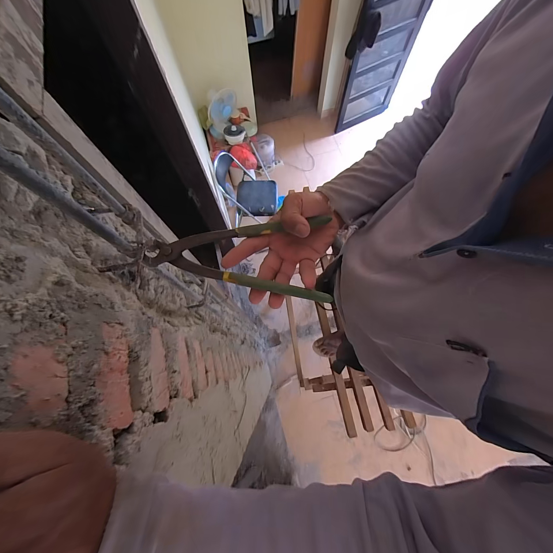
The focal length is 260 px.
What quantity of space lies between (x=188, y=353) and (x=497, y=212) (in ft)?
1.380

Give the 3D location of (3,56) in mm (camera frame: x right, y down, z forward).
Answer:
(-223, -180, 210)

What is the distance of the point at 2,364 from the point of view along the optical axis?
0.145 m

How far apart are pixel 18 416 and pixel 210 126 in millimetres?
2666

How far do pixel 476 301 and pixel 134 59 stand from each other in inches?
47.37

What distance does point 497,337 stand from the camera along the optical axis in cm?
16.4

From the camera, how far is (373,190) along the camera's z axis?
1.147 ft

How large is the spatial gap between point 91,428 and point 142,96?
1.232m

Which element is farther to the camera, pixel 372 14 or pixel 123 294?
pixel 372 14

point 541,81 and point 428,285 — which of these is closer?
point 541,81

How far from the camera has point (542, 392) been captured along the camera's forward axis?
14.8cm

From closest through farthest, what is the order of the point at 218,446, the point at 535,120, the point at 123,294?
1. the point at 535,120
2. the point at 123,294
3. the point at 218,446

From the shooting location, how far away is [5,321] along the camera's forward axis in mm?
153

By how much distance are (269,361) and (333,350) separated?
1.178 meters

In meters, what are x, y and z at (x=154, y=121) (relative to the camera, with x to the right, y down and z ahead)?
(-0.542, -0.688, 1.141)

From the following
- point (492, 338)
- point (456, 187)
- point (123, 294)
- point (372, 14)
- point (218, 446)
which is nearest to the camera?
point (492, 338)

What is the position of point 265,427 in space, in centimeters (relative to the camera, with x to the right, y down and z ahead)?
(-8.7, 122.1, 208.6)

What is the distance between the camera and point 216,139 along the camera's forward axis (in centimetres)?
242.7

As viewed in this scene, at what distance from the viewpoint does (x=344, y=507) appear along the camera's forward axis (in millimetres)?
194

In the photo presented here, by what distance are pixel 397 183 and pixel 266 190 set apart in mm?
2151

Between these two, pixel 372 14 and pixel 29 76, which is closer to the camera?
pixel 29 76

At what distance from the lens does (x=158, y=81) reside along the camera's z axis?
1002 mm

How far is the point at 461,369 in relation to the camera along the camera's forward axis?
0.622 ft
